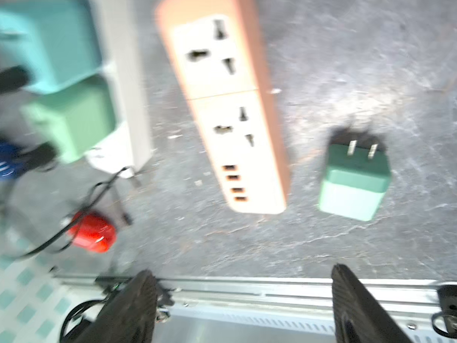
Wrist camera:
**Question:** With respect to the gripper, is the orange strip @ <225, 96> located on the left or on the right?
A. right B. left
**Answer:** B

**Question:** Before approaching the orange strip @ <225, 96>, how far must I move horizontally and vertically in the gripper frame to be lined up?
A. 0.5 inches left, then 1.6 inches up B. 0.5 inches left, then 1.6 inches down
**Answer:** A

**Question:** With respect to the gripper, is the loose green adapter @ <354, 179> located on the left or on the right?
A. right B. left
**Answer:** A

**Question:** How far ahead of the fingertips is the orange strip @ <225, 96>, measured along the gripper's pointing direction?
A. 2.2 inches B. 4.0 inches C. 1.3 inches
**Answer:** B

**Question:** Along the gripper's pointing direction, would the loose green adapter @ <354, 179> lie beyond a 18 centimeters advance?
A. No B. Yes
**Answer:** A

